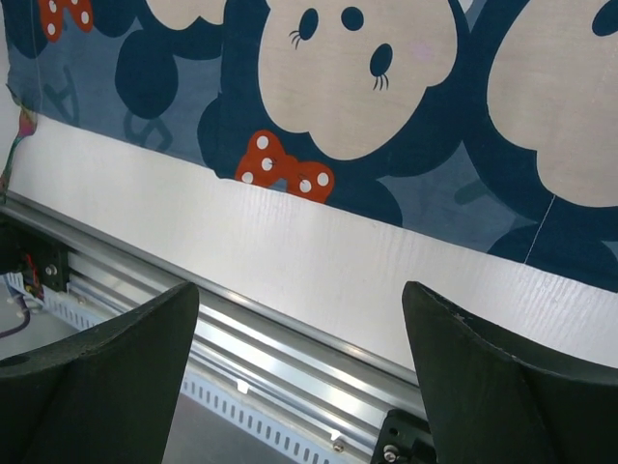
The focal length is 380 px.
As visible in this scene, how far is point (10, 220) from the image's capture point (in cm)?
47.9

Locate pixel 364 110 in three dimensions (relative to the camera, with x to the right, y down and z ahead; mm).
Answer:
(37, -82, 250)

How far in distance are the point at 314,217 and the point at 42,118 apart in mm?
337

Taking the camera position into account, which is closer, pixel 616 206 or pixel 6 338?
pixel 616 206

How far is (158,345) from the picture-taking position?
10.7 centimetres

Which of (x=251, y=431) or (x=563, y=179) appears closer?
(x=563, y=179)

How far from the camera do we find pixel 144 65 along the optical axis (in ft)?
1.054

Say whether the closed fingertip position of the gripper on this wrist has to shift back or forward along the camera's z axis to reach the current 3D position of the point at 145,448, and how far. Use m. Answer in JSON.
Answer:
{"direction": "back", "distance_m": 0.050}

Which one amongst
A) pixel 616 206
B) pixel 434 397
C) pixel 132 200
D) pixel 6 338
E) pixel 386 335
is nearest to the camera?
pixel 434 397

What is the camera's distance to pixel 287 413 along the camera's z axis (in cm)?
36.5

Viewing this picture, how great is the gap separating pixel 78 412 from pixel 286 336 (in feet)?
0.906

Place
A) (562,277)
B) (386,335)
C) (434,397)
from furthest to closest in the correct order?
(386,335)
(562,277)
(434,397)

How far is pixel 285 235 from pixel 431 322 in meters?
0.201

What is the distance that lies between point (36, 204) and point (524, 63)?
52.6 centimetres

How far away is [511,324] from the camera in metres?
0.248

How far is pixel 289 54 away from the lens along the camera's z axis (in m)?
0.261

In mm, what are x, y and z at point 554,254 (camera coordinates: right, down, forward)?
(147, 12, 223)

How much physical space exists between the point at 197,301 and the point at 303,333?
196 mm

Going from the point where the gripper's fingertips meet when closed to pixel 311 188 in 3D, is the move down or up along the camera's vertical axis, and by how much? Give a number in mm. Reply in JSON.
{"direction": "up", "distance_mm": 55}

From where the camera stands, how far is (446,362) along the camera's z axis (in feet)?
0.340

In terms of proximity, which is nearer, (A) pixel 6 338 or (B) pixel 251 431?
(B) pixel 251 431

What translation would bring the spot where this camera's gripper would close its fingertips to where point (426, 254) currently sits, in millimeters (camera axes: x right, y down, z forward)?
(84, -7, 111)

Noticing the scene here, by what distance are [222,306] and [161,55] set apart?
0.747 ft

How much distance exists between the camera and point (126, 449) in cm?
8.9

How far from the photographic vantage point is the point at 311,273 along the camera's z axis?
1.007ft

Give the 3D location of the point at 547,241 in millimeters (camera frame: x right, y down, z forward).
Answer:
(142, 3, 223)

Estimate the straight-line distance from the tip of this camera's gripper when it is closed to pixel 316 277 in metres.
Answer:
0.158
